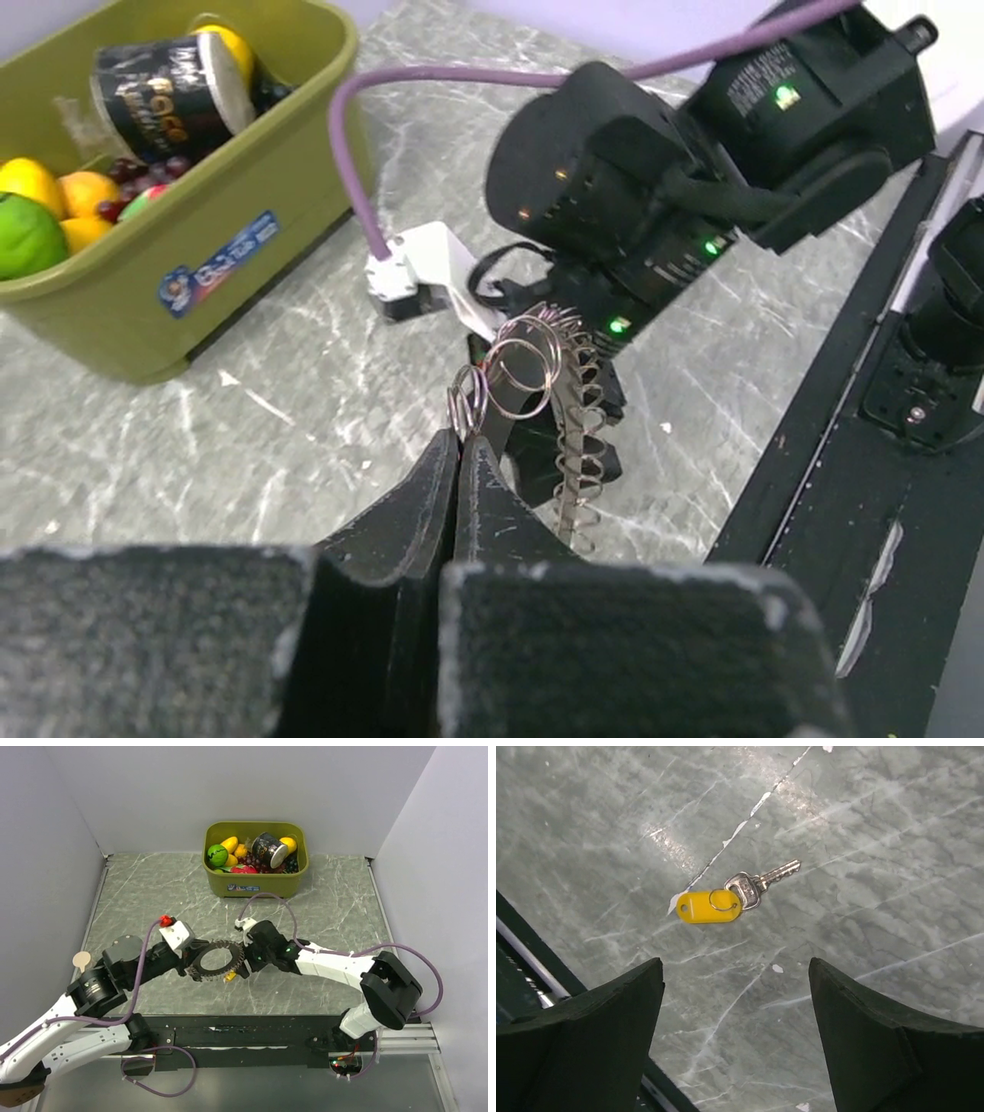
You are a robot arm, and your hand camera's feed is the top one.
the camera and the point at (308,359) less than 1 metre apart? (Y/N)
Y
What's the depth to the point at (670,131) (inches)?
That's 9.1 inches.
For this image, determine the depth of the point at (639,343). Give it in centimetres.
Roughly 52.8 centimetres.
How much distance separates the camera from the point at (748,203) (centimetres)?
Maybe 24.1 centimetres.
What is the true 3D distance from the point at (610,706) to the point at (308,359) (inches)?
Around 21.5 inches, point to point.
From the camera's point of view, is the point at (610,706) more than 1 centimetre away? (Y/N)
Y
